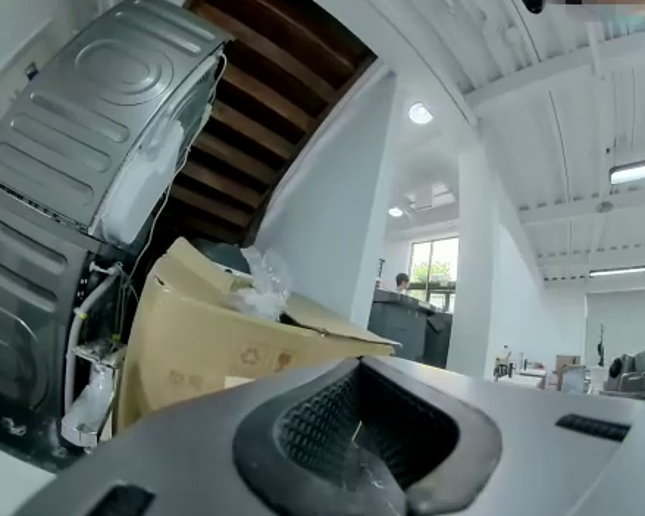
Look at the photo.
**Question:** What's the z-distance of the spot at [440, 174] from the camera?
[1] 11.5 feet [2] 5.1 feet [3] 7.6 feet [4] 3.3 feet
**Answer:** [3]

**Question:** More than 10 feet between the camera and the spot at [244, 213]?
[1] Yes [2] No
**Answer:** [2]

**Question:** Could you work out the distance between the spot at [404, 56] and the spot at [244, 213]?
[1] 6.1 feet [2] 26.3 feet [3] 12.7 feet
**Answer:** [1]

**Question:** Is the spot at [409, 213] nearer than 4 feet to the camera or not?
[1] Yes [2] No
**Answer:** [2]

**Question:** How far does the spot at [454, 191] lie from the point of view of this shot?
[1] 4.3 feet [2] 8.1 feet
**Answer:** [2]

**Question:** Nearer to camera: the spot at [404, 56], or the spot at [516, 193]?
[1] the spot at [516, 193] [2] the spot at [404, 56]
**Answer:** [2]

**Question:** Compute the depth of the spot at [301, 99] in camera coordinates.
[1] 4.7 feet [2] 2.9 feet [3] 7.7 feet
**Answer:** [1]

